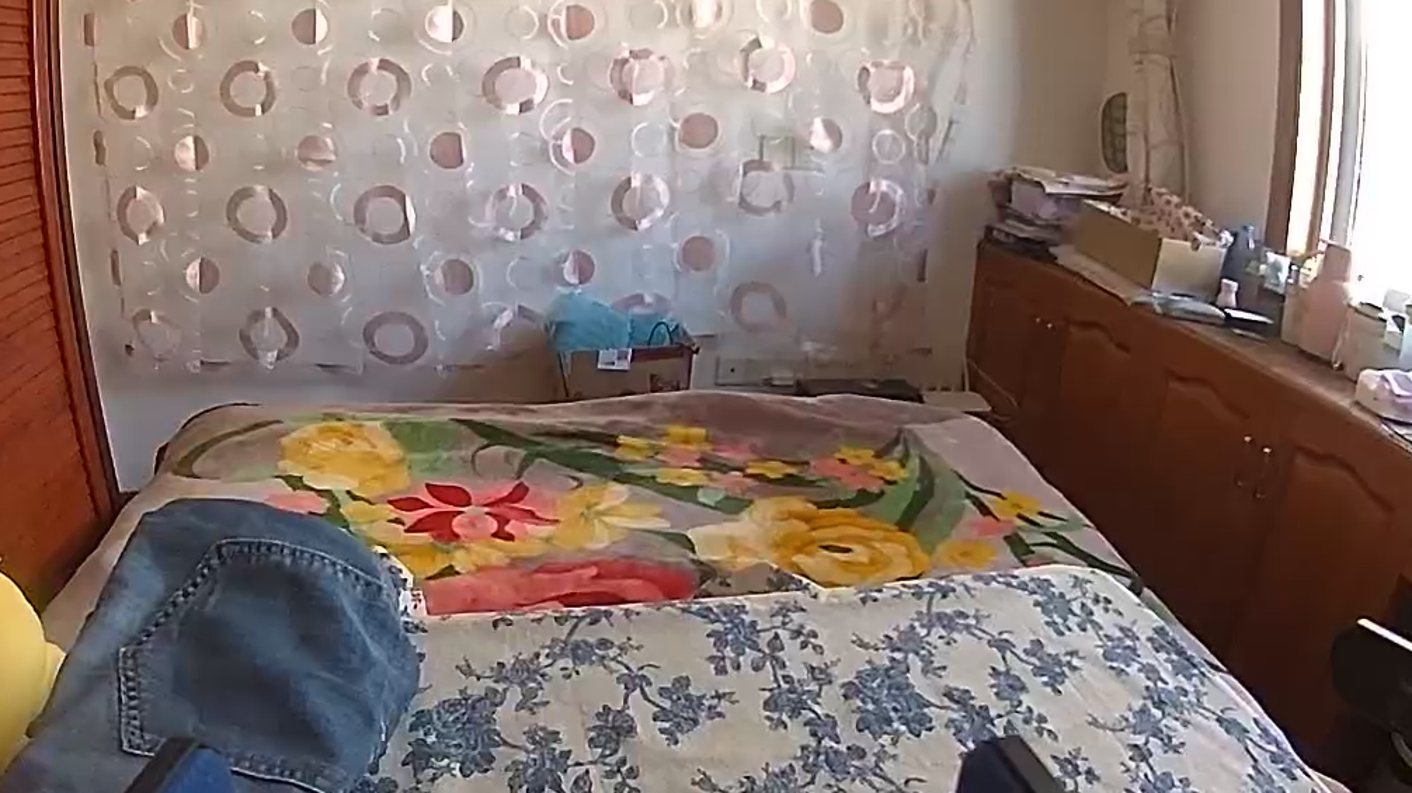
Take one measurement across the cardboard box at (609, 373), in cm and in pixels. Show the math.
Physical size ≈ 31.0 cm
Opposite edges: (560, 377), (693, 367)
Size in the image = √((693 - 560)² + (377 - 367)²) = 133 px
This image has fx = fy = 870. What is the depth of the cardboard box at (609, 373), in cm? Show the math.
Depth = focal length × physical size / size in the image = 870 × 31.0 / 133 = 202.8 cm
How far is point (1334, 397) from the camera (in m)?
1.079
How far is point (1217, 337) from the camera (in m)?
1.364
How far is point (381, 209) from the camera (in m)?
1.966
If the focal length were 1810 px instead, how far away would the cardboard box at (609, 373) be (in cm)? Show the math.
Depth = focal length × physical size / size in the image = 1810 × 31.0 / 133 = 421.9 cm
